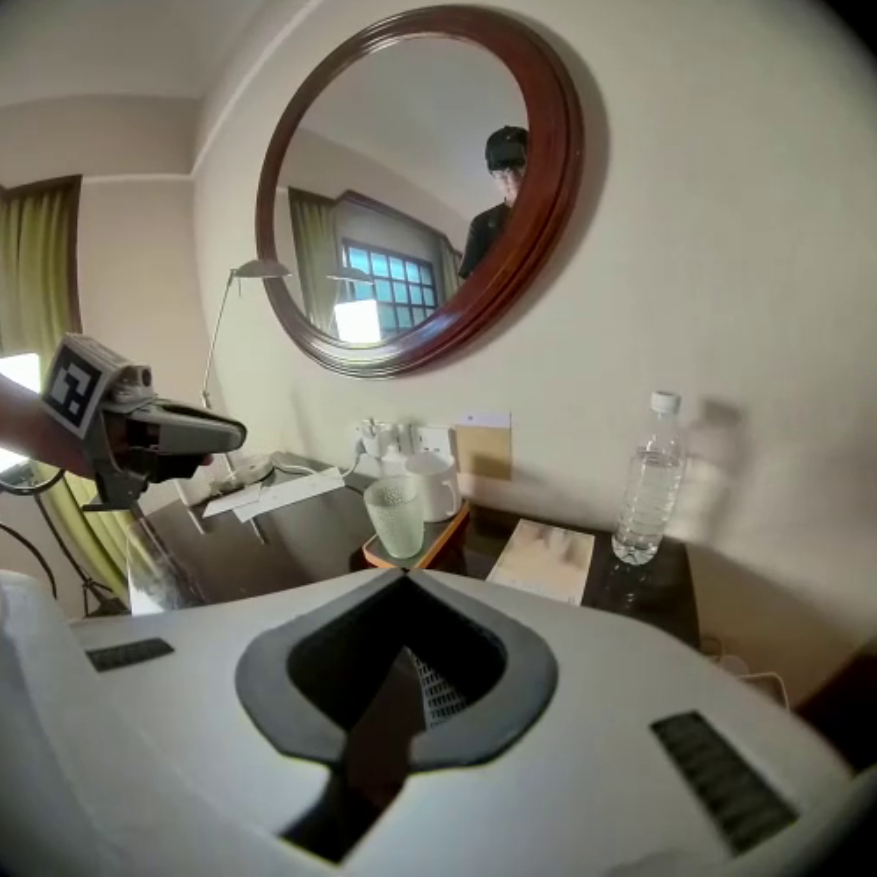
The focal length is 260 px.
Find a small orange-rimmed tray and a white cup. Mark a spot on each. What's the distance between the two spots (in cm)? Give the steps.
Small orange-rimmed tray: at (442, 531), depth ≈ 39.1 cm
White cup: at (433, 470), depth ≈ 41.7 cm
Gap in the image plane ≈ 9.3 cm
Depth gap = 41.7 − 39.1 = 2.6 cm
Total distance = √(gap in the image plane² + depth gap²) = √(9.3² + 2.6²) = 9.7 cm
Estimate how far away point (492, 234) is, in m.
0.303
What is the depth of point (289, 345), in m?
0.698
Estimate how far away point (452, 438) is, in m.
0.470
